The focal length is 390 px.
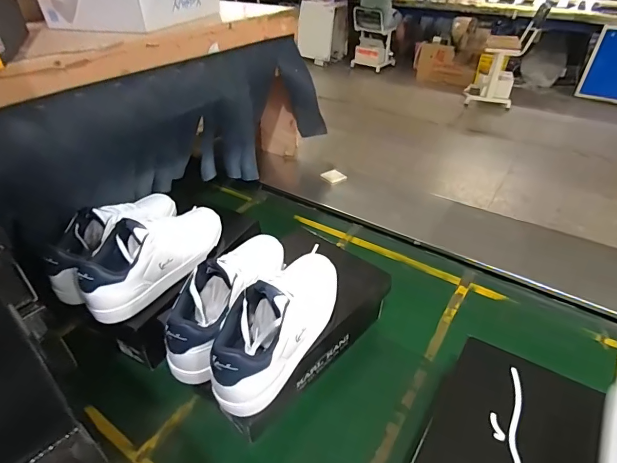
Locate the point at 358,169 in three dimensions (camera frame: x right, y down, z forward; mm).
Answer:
(340, -416, 2602)

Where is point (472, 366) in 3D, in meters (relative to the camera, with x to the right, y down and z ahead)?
(0.240, 0.198, 0.565)

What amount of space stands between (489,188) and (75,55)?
2.320m

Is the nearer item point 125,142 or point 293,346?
point 293,346

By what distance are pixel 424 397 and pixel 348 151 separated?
7.309ft

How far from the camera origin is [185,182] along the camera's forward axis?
105.8 cm

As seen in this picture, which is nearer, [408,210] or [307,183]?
[408,210]

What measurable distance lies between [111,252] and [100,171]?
200mm

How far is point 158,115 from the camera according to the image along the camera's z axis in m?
0.779

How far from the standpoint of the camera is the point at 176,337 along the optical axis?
0.490 metres

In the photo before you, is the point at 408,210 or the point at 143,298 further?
the point at 408,210

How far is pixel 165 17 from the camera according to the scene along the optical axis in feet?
2.554

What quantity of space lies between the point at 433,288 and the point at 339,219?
320 mm

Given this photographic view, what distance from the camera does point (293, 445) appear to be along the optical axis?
2.204 ft

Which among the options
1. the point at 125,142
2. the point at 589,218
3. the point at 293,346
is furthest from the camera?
the point at 589,218

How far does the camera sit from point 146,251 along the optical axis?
0.619 metres

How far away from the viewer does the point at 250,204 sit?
1.106 m

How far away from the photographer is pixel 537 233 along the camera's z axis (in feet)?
3.179

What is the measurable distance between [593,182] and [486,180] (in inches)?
22.60

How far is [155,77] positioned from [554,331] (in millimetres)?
918

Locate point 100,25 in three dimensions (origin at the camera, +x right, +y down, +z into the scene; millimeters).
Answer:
(-419, -415, 776)

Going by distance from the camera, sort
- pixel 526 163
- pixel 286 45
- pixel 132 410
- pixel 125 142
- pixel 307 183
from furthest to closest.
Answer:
pixel 526 163, pixel 307 183, pixel 286 45, pixel 132 410, pixel 125 142

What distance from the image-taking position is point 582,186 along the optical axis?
2262mm
